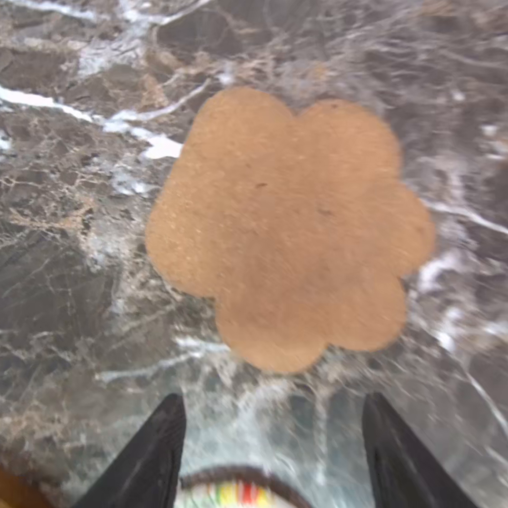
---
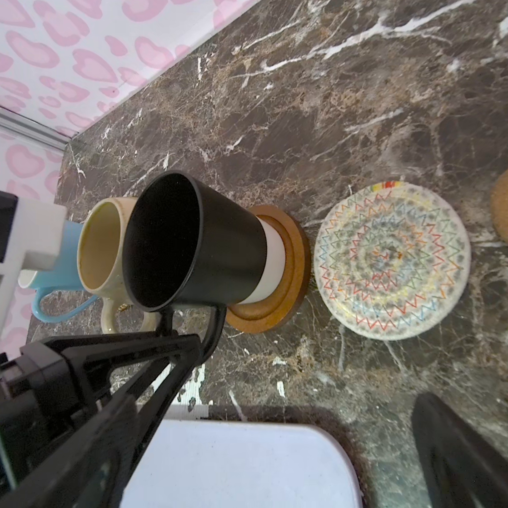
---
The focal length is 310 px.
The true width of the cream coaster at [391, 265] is 11 centimetres.
